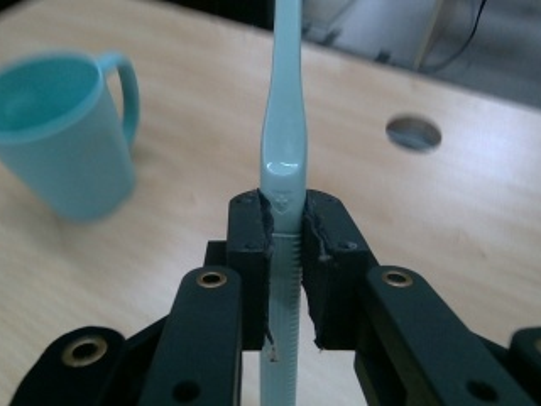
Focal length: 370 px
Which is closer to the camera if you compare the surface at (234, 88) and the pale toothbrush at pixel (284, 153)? the pale toothbrush at pixel (284, 153)
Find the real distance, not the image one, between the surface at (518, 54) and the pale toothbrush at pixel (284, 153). 190.4 cm
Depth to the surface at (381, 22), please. 175.1 cm
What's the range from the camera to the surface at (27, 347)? 22.7 cm
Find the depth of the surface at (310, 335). 23.4 cm
